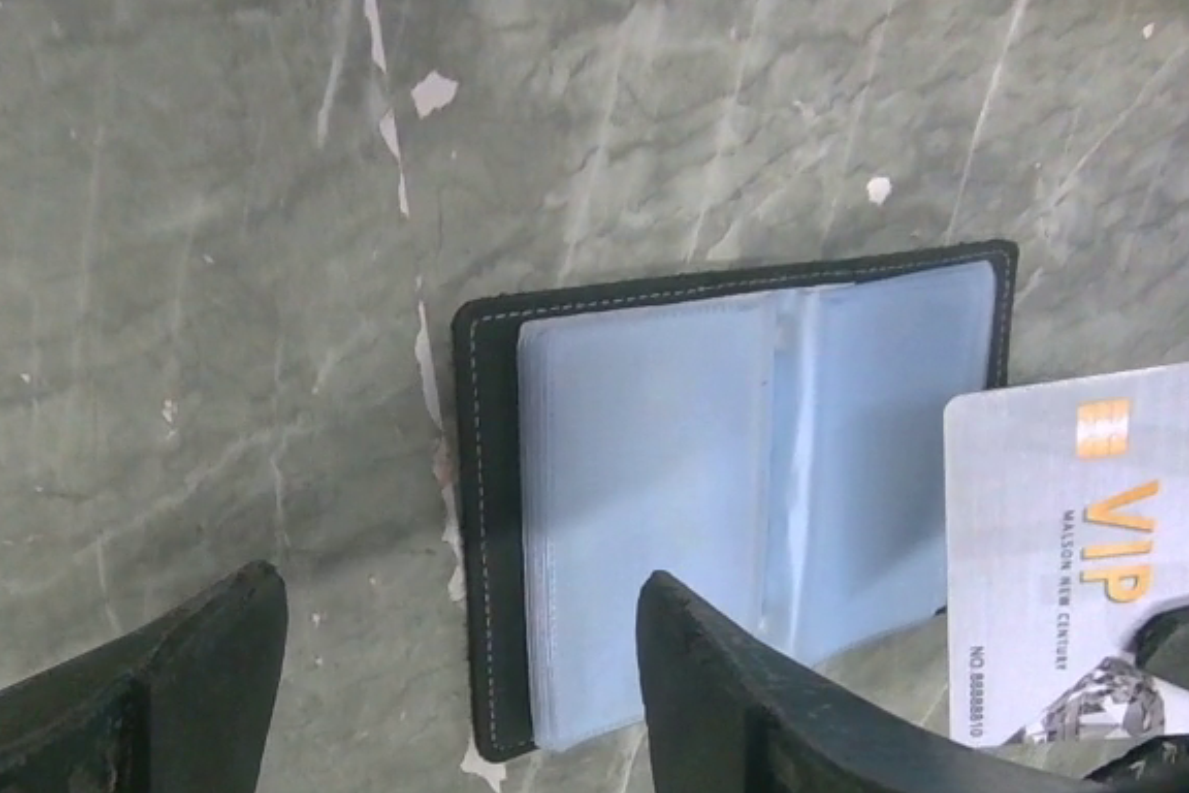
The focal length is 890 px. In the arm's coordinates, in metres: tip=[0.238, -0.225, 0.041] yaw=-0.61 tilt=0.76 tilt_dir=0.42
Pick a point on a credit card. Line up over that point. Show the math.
Credit card: at (1107, 469)
Spot straight below the gripper: (390, 523)
Offset right in the image ≈ 0.113 m
Offset up in the image ≈ 0.016 m
Image right, in the arm's axes = (cos(yaw), sin(yaw)) = (cos(-0.61), sin(-0.61)) = (0.820, -0.573)
Image up, in the arm's axes = (-sin(yaw), cos(yaw)) = (0.573, 0.820)
Move = offset right × image right + offset up × image up = 0.113 × (0.820, -0.573) + 0.016 × (0.573, 0.820) = (0.102, -0.052) m
Goal = tip + move = (0.238, -0.225) + (0.102, -0.052) = (0.340, -0.277) m
Distance to move = √(0.102² + (-0.052)²) = 0.114 m
Lined up already (within 0.02 m)? 0.114 ≥ 0.02, so no
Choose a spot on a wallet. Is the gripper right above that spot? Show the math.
Wallet: at (700, 409)
Spot straight below the gripper: (390, 523)
Offset right in the image ≈ 0.068 m
Offset up in the image ≈ 0.020 m
Image right, in the arm's axes = (cos(yaw), sin(yaw)) = (cos(-0.61), sin(-0.61)) = (0.820, -0.573)
Image up, in the arm's axes = (-sin(yaw), cos(yaw)) = (0.573, 0.820)
Move = offset right × image right + offset up × image up = 0.068 × (0.820, -0.573) + 0.020 × (0.573, 0.820) = (0.067, -0.023) m
Goal = tip + move = (0.238, -0.225) + (0.067, -0.023) = (0.305, -0.248) m
Distance to move = √(0.067² + (-0.023)²) = 0.071 m
Lined up (within 0.02 m)? 0.071 ≥ 0.02, so no
